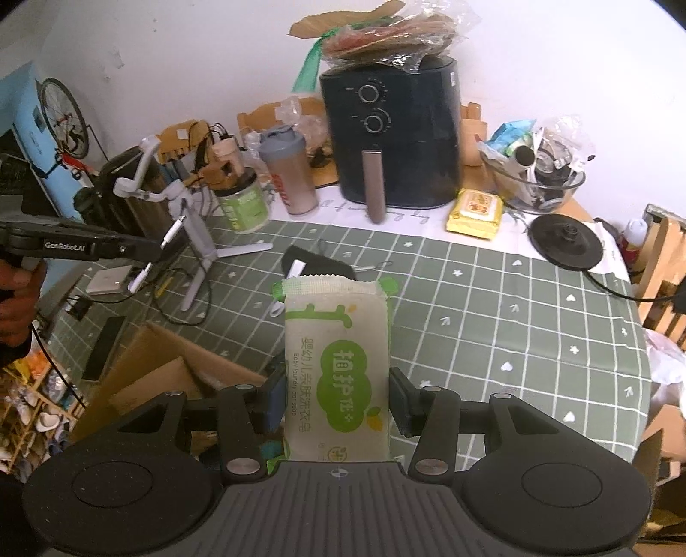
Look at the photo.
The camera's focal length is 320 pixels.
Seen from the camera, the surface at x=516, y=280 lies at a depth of 45 centimeters.
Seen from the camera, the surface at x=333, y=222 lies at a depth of 63 centimeters.
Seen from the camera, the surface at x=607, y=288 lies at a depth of 38 centimeters.
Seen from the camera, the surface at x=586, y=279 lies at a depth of 42 centimeters.
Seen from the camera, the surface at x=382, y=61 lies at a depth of 38 centimeters.
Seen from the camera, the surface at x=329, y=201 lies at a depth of 69 centimeters.
